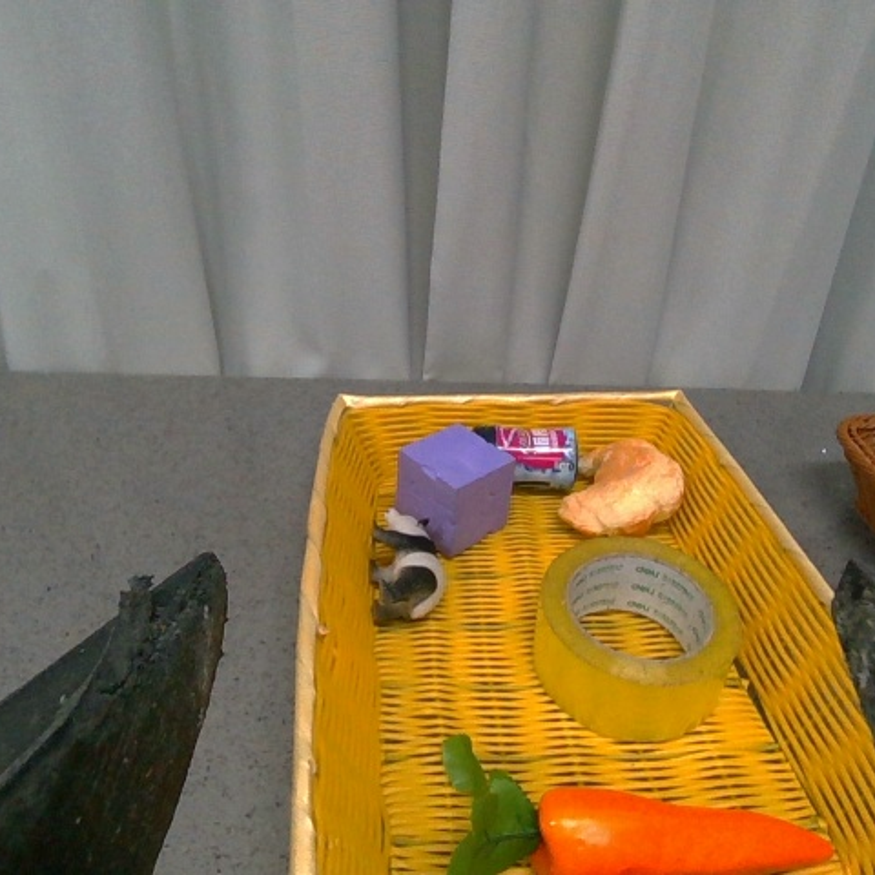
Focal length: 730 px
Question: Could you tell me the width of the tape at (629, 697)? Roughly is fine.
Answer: ~4 inches

